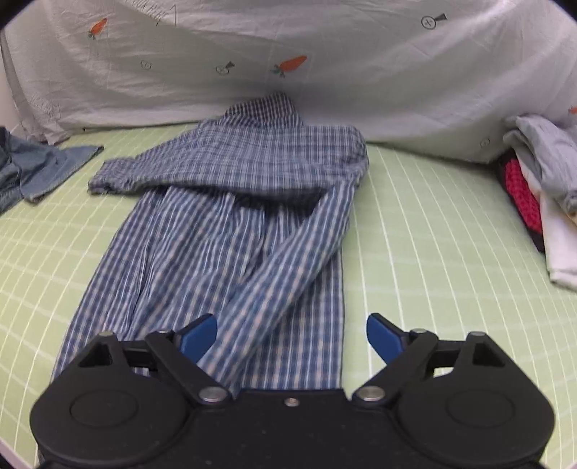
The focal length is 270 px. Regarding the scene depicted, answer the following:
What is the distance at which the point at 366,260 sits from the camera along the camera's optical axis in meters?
0.30

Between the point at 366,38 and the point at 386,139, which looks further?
the point at 386,139

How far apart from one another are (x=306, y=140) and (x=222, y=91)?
266mm

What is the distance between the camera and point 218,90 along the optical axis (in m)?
0.49

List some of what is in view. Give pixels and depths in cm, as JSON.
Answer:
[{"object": "white sheet", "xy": [360, 72], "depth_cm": 40.9}]

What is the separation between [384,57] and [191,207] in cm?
41.5

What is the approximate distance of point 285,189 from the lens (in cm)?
30.6

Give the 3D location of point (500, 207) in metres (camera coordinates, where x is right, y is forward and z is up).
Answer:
(0.420, 0.426, 0.084)

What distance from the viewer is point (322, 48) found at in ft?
1.24

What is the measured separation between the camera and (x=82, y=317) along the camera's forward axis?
199mm

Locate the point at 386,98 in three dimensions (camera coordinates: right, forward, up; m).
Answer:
(0.179, 0.443, 0.293)

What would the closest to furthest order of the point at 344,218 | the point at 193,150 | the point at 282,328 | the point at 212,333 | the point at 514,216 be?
the point at 212,333 < the point at 282,328 < the point at 344,218 < the point at 193,150 < the point at 514,216

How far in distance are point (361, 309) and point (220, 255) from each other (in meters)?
0.15

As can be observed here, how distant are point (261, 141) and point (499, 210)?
1.545 feet

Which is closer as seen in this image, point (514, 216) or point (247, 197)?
point (247, 197)

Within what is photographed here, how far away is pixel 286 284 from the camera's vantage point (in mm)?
234

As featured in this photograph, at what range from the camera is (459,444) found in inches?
1.35

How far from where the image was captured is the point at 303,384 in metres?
0.20
